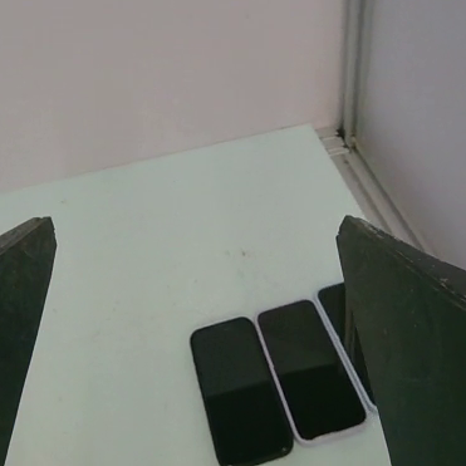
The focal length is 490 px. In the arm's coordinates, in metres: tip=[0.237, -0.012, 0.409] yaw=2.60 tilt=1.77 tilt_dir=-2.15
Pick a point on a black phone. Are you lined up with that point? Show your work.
Black phone: at (248, 421)
Spot straight below the gripper: below the picture
Error right in the picture ~ -0.018 m
Error up in the picture ~ 0.112 m
Picture right, in the arm's axes = (cos(yaw), sin(yaw)) = (cos(2.60), sin(2.60)) = (-0.857, 0.516)
Picture up, in the arm's axes = (-sin(yaw), cos(yaw)) = (-0.516, -0.857)
Move = error right * picture right + error up * picture up = -0.018 * (-0.857, 0.516) + 0.112 * (-0.516, -0.857) = (-0.042, -0.105) m
Goal = tip + move = (0.237, -0.012) + (-0.042, -0.105) = (0.195, -0.117) m
Distance to move = sqrt((-0.042)**2 + (-0.105)**2) = 0.113 m
Lined up (within 0.02 m)? 0.113 >= 0.02, so no
